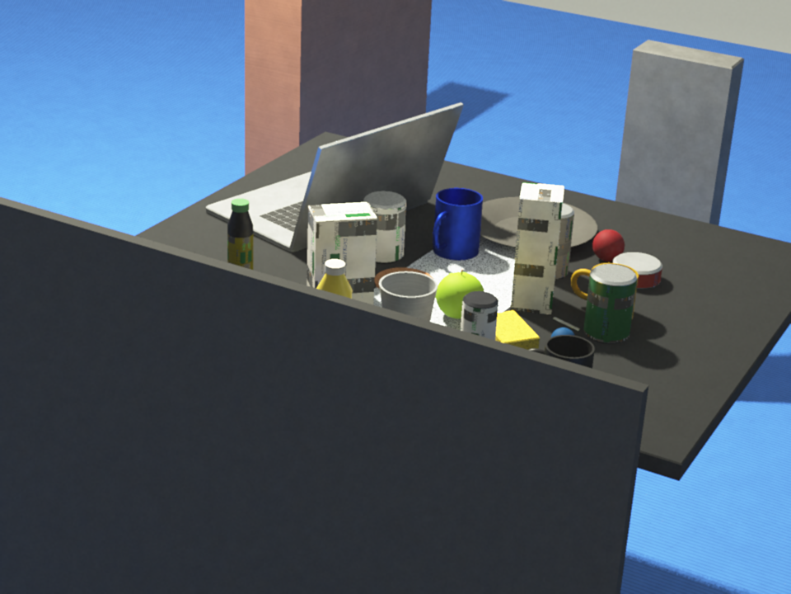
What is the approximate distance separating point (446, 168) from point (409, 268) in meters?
0.496

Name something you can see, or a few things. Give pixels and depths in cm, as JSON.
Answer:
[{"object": "can", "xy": [388, 224], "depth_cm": 258.0}, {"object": "box", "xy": [536, 247], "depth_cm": 241.9}]

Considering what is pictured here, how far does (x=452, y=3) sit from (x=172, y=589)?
521.8 centimetres

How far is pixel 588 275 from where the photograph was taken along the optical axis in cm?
246.9

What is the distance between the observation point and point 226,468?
213.9cm

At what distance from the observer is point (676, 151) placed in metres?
3.595

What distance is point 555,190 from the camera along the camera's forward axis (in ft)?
7.952

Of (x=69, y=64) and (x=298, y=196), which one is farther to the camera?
(x=69, y=64)

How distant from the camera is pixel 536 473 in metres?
1.872

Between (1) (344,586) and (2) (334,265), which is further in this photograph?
(2) (334,265)

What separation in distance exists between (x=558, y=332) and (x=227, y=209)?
745mm

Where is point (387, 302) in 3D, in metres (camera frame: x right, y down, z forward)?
(-0.012, 0.008, 2.284)

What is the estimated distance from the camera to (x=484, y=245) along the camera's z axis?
2.705m

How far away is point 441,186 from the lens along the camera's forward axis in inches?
116.21

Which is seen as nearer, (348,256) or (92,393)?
(92,393)

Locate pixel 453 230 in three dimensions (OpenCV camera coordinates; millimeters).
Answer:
(102, -116, 2618)

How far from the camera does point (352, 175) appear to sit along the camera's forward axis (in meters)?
2.617

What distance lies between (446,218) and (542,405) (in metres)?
0.835
